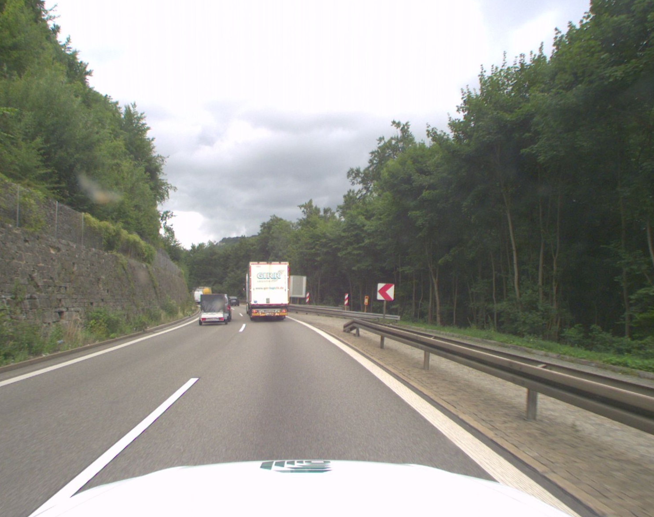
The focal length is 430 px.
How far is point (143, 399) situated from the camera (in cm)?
623

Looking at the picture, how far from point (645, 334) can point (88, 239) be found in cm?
2320

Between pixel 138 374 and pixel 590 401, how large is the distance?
759 centimetres

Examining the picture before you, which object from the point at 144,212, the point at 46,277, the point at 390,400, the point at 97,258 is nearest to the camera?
the point at 390,400

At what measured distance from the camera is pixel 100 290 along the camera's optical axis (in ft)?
58.9

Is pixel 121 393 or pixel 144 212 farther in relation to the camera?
pixel 144 212

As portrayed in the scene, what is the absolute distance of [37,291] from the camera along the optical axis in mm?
12768

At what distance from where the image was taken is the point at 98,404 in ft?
19.5

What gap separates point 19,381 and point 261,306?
19333 millimetres

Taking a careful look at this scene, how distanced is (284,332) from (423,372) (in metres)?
10.8

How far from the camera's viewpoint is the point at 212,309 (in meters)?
23.7

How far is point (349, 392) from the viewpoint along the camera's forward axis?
6.79 m

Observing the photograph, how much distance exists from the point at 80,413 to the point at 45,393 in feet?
6.12

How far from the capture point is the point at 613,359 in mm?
13569

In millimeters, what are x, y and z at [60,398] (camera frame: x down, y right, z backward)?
(2173, -4237, -6276)

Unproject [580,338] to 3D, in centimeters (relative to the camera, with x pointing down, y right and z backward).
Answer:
(335, 1046, -1865)

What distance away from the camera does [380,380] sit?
25.8ft

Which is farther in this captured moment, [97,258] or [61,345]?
[97,258]

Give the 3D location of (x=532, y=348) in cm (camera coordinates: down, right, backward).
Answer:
(349, 782, -1711)

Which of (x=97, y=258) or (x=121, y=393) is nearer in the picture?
(x=121, y=393)

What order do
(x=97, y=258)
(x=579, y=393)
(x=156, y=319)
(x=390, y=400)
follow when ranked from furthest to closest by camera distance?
(x=156, y=319) → (x=97, y=258) → (x=390, y=400) → (x=579, y=393)

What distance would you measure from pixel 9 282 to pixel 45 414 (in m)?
8.12

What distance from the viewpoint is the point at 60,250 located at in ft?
49.9
